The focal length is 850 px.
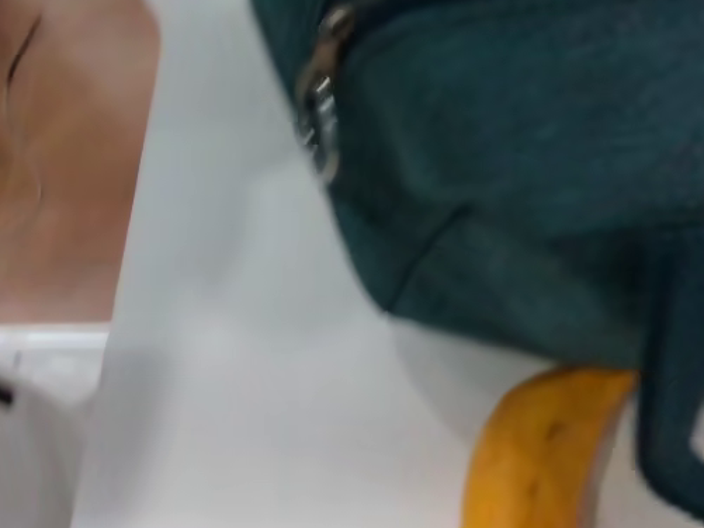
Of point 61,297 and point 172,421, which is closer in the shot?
point 172,421

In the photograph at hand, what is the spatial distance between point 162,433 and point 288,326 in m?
0.055

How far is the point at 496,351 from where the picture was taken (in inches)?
11.18

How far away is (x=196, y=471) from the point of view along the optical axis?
11.43 inches

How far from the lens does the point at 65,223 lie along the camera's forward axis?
49.27 inches

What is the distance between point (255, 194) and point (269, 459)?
0.100 m

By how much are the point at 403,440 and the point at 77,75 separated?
1.232 m

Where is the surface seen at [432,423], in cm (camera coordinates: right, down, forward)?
(2.6, 5.3, 28.2)

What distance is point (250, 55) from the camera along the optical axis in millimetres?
349

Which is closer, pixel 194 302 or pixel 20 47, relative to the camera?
pixel 194 302

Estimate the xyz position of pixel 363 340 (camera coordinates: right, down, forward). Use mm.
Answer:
(4, 27, 297)

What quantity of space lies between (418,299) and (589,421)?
0.064m

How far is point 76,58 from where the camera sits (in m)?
1.388

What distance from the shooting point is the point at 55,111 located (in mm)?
1344

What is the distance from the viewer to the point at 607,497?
26.1 centimetres

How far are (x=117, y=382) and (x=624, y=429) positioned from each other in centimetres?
17.3

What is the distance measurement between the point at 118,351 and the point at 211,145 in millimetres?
87

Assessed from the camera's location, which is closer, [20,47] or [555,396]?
[555,396]

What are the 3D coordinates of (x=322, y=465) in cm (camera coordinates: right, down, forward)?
(-1.0, 6.6, 28.3)

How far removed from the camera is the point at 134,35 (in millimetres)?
1378

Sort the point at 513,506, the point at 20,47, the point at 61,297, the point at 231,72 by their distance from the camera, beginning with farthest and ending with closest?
the point at 20,47
the point at 61,297
the point at 231,72
the point at 513,506

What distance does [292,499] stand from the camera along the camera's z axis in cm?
28.1

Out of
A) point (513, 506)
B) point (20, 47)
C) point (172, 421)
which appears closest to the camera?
point (513, 506)
